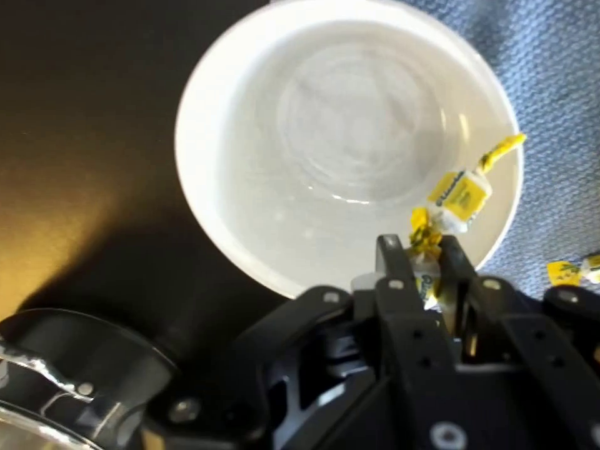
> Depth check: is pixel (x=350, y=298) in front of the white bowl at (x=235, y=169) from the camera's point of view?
Yes
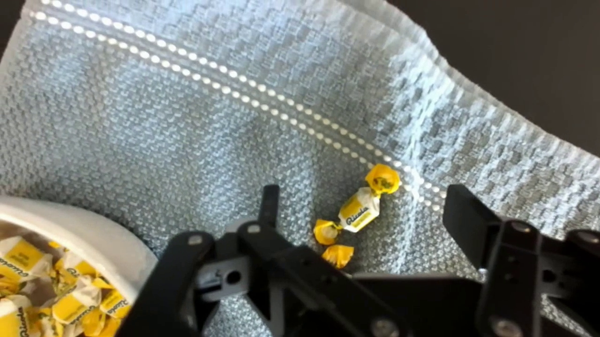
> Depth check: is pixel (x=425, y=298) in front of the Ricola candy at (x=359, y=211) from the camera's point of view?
Yes
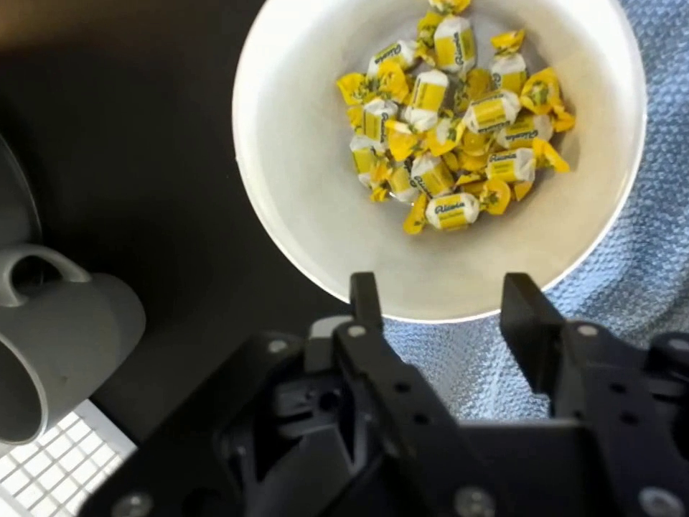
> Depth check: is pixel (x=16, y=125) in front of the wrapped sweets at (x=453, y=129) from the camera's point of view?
No
